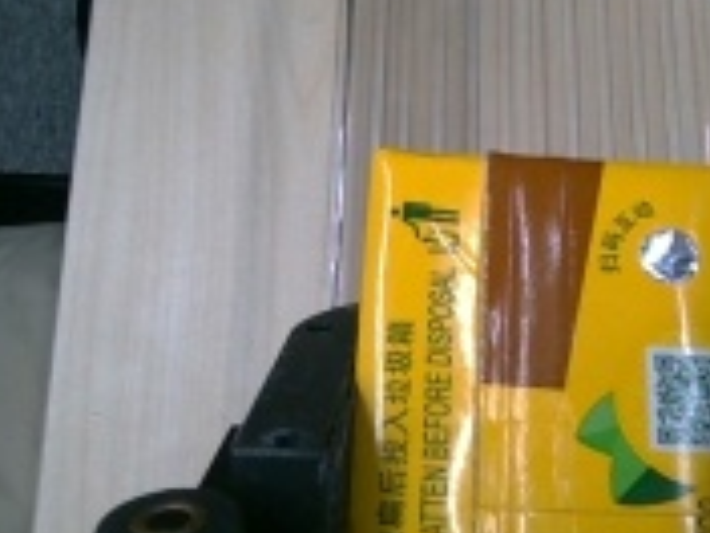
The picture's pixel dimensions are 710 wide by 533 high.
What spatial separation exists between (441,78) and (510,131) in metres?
0.027

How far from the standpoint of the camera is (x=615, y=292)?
2.84 inches

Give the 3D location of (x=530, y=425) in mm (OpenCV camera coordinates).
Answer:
(14, 13, 69)

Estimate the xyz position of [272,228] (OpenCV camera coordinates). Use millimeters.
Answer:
(-23, -11, 258)

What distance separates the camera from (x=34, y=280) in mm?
363

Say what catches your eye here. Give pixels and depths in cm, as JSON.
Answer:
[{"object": "yellow drink carton", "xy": [550, 470], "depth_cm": 6.8}]

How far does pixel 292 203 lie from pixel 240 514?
0.655ft

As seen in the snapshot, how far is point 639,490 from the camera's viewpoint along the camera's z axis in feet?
0.221

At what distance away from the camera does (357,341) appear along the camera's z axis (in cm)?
7.8

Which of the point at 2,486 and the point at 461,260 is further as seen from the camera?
the point at 2,486

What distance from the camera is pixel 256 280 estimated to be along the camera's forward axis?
254 mm

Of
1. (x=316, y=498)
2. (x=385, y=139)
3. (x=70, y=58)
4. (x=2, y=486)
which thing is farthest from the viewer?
(x=70, y=58)

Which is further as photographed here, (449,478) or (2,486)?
(2,486)

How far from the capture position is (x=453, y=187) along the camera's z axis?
75 millimetres

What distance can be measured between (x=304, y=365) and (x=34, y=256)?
32.2 cm

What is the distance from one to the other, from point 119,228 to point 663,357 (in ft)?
0.702

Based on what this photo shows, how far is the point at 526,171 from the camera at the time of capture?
75mm

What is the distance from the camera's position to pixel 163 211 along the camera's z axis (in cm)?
26.3
